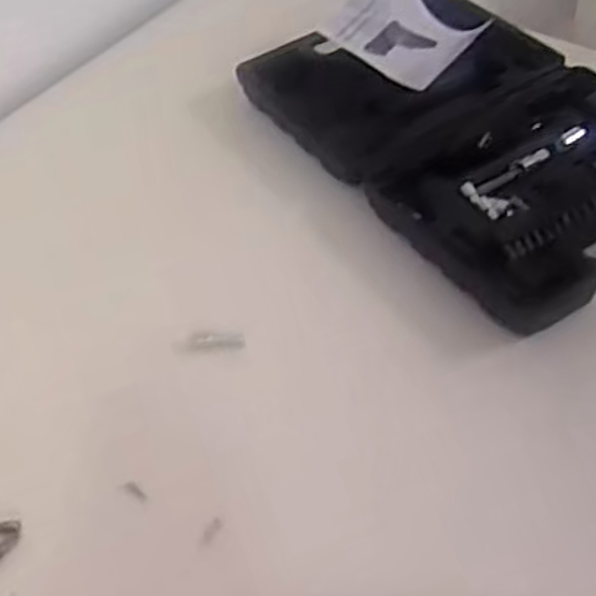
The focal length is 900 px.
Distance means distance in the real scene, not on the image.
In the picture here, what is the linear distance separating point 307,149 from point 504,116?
0.15m

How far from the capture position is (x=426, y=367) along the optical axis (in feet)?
1.83

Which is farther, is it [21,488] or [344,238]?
[344,238]

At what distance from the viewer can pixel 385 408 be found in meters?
0.55

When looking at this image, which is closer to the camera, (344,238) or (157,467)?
(157,467)

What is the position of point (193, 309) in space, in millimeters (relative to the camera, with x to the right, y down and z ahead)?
(-67, 7, 579)

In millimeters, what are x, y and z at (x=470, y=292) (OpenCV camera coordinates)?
(108, -4, 567)

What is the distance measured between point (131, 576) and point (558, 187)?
0.37 meters

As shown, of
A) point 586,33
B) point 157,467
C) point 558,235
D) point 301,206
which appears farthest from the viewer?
point 586,33

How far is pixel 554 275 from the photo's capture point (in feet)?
1.78

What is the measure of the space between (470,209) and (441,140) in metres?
0.06

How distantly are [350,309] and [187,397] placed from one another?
0.12 metres

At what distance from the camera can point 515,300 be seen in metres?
0.55

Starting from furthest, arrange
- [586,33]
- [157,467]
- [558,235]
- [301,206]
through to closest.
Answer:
[586,33] → [301,206] → [558,235] → [157,467]

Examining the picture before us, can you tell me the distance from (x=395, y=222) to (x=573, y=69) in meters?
0.19

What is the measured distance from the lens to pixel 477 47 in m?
0.70

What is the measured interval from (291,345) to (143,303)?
10.4 cm

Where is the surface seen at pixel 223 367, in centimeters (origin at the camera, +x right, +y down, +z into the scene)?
(-4.5, 4.2, 55.5)

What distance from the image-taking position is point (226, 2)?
891 millimetres

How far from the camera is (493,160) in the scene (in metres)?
0.62

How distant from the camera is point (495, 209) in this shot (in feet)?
1.97

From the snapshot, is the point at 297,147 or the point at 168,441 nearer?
the point at 168,441

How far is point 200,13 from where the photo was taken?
87.6 centimetres
